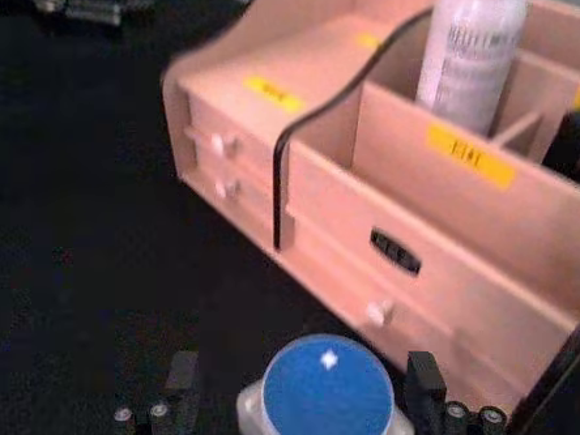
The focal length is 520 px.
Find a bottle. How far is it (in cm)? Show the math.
Location: (481, 8)
Edge pixels: (436, 4), (521, 29)
Span in the image = √((521 − 436)² + (29 − 4)²) = 89 px
Real span ≈ 4.3 cm
Distance = focal length × real span ÷ span in the image = 520 × 4.3 ÷ 89 = 25.1 cm
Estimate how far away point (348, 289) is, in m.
0.308
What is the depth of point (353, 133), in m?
0.315
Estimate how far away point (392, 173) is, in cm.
30.7
